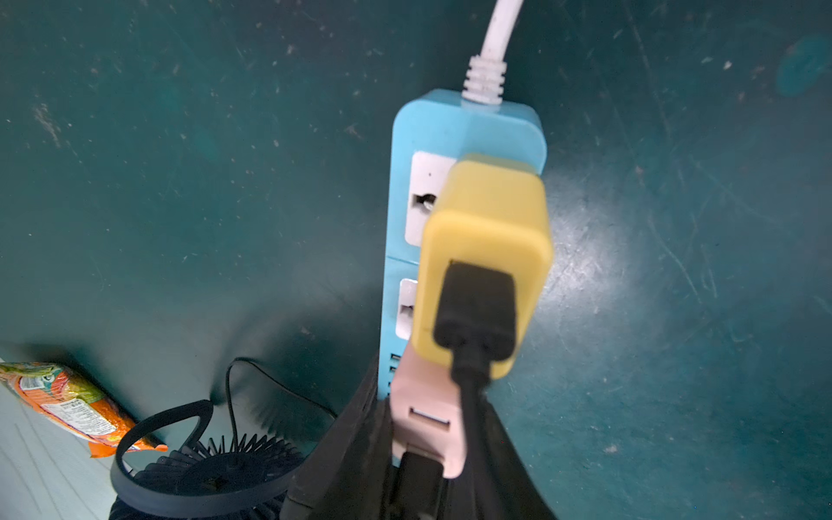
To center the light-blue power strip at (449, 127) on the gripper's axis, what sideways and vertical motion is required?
Move the gripper 0.3 in right and 3.2 in up.

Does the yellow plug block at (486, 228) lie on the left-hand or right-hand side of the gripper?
Right, judging by the image.

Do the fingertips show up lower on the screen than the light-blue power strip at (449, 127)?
Yes.

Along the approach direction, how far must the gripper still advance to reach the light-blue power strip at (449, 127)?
About 1.3 in along the axis.

